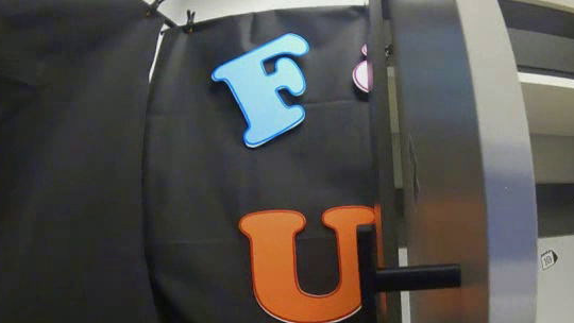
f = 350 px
> distance from camera to the surface at (360, 188)?
I'd estimate 66cm.
> Depth reading at the surface at (178, 98)?
Its depth is about 77cm.
> Tell which is farther away: the surface at (301, 240) or the surface at (552, 141).
The surface at (301, 240), I'd say.
> Let me know the depth of the surface at (148, 231).
Maybe 69cm.
> Give me the range from the camera to the surface at (159, 306).
64cm, roughly.
> Distance, the surface at (552, 141) to the surface at (159, 306)?
Just about 85cm.
> Has the surface at (217, 311) got more than 50cm of space between it and the camera?
yep
